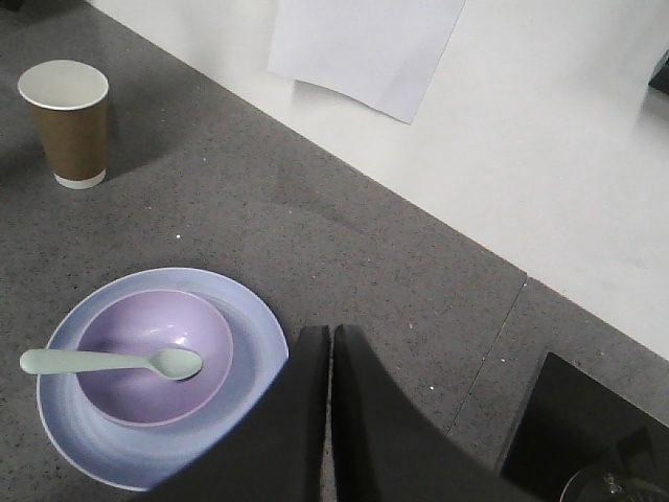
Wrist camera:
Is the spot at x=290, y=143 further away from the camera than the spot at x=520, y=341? Yep.
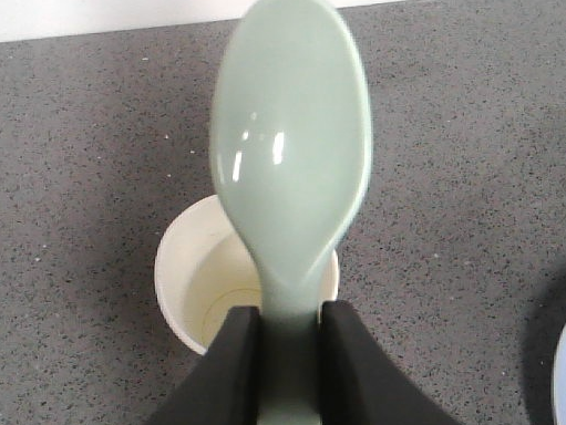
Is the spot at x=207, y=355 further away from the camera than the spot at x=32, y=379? Nope.
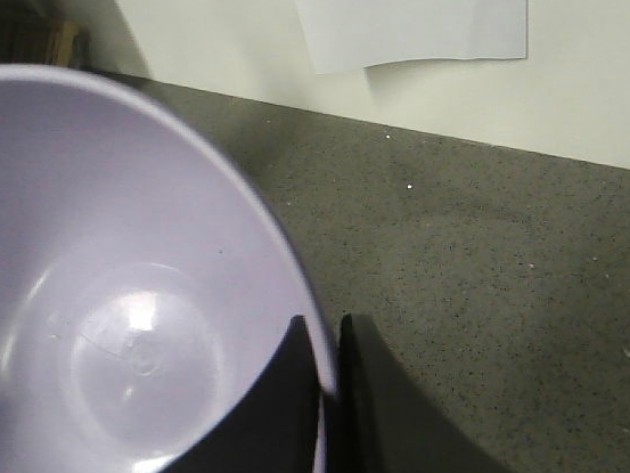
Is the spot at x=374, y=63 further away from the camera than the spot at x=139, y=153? Yep.
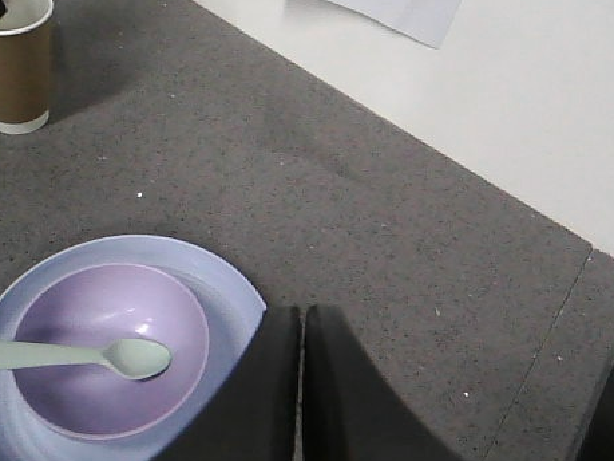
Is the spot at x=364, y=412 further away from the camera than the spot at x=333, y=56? Nope.
